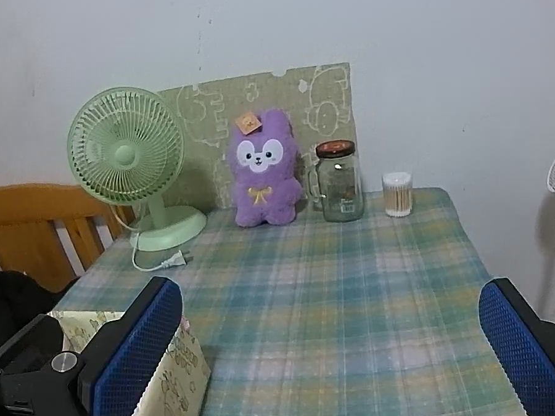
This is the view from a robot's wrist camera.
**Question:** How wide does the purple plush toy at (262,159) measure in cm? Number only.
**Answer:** 12.2

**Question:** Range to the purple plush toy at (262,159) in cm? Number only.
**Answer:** 70.9

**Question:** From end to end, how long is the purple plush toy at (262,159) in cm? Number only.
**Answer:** 18.7

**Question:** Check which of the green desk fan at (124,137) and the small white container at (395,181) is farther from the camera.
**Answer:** small white container

